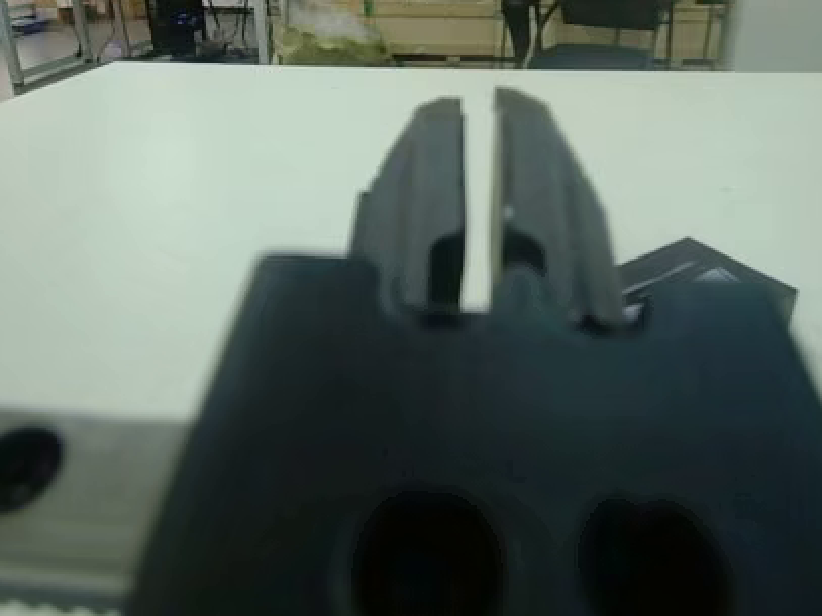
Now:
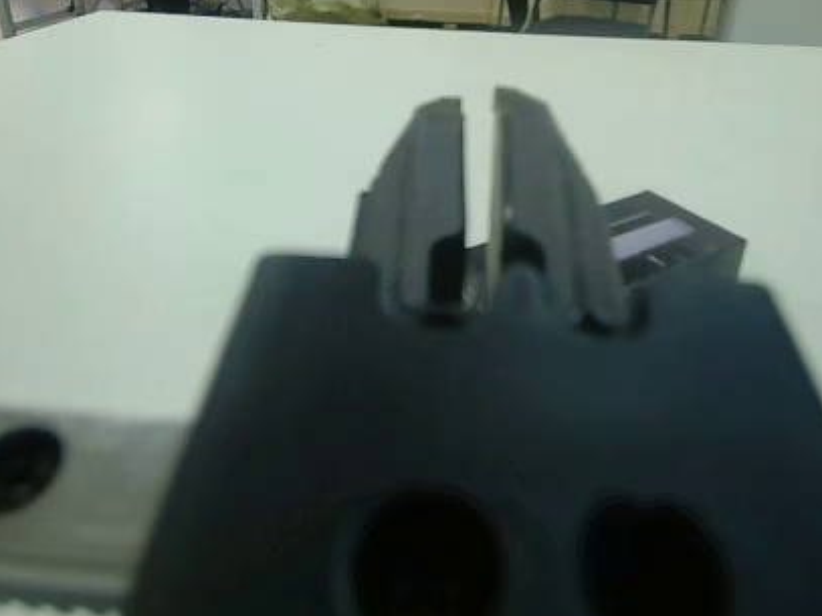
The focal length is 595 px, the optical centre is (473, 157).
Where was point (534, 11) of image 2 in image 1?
[536, 41]
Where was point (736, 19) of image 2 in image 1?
[737, 42]
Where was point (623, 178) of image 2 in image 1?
[654, 221]
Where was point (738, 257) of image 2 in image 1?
[789, 308]
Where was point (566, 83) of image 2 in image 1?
[583, 119]
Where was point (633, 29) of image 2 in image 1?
[636, 55]
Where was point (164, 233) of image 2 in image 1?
[191, 296]
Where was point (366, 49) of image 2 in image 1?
[379, 90]
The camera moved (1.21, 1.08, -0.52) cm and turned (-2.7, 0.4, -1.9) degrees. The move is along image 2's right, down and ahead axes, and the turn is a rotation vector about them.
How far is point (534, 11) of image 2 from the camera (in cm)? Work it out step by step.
Same point in image 1: (536, 41)
Lens distortion: small
Without the rotation = (536, 41) rotated by (2.7, -0.4, 1.9) degrees = (537, 14)
Shift in x = 537 - 534 = 3 px, too small to triangulate
Depth ≈ 247.3 cm
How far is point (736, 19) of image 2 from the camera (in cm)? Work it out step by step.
Same point in image 1: (737, 42)
Lens distortion: small
Without the rotation = (737, 42) rotated by (2.7, -0.4, 1.9) degrees = (739, 22)
Shift in x = 739 - 736 = 3 px, too small to triangulate
Depth ≈ 250.9 cm
